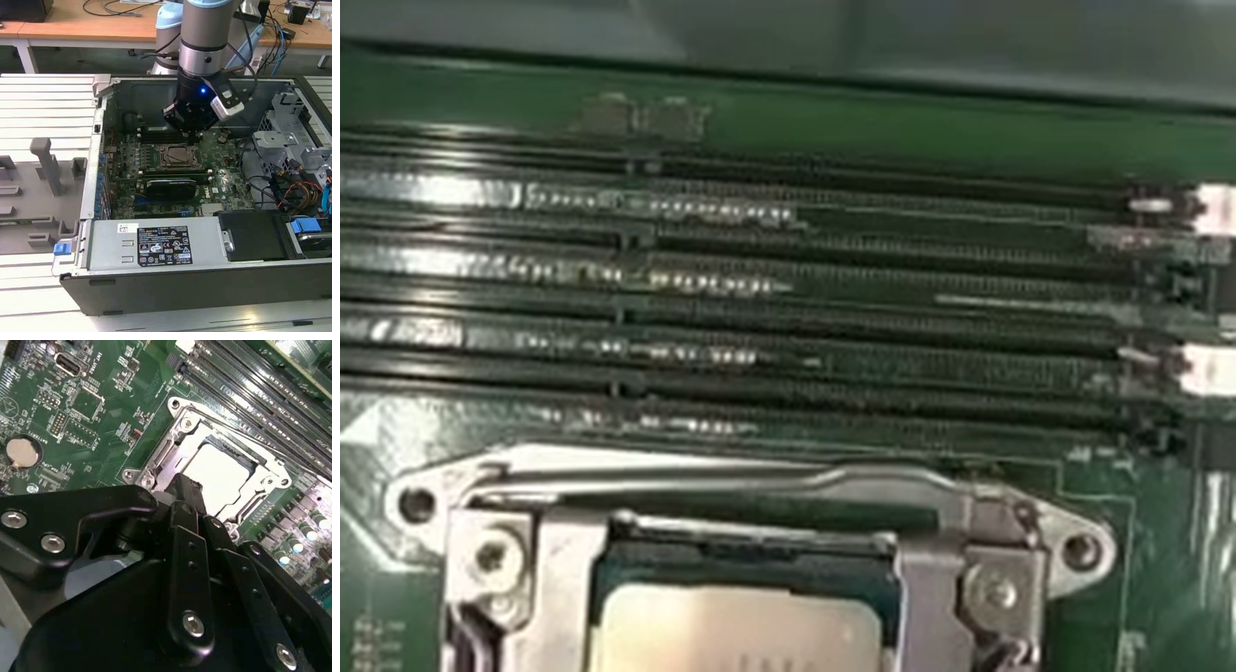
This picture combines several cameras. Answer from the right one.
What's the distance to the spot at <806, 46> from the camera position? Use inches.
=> 6.5
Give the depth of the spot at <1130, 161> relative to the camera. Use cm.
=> 19.2
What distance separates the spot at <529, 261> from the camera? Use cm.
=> 19.6
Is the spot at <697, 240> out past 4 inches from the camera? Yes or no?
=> Yes.
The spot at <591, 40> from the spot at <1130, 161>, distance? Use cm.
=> 7.7
